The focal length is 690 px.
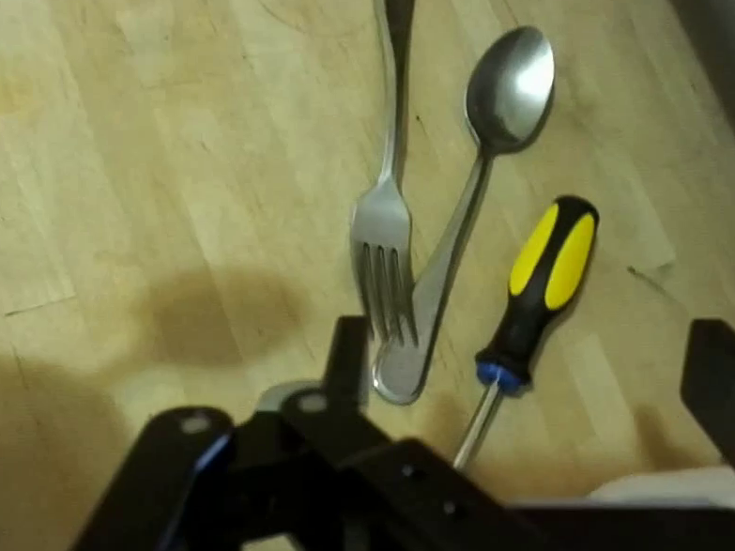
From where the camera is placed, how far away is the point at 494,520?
8.2 cm

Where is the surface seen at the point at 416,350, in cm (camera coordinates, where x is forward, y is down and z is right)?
(28.2, 3.1, 2.0)

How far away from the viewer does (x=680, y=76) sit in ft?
1.301

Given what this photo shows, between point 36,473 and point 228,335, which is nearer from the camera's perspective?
point 36,473

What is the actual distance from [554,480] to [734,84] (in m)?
0.277

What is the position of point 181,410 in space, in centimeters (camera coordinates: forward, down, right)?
(11.3, 2.2, -3.0)

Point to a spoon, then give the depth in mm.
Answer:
(512,89), 320 mm

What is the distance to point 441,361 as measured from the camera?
0.291m

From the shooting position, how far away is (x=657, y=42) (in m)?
0.398

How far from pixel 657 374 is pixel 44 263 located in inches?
10.77

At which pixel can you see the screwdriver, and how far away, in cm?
[550, 259], 28.2 cm

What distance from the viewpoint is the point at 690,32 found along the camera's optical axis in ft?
1.350

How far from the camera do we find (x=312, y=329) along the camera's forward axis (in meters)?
0.275

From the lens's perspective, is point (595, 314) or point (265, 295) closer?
point (265, 295)

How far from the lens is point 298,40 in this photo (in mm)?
311

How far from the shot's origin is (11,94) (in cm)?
25.9

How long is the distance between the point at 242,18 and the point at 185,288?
0.411ft

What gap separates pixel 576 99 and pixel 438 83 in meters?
0.083

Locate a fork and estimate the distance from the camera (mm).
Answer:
(383, 216), 293 mm

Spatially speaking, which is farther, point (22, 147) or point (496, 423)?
point (496, 423)
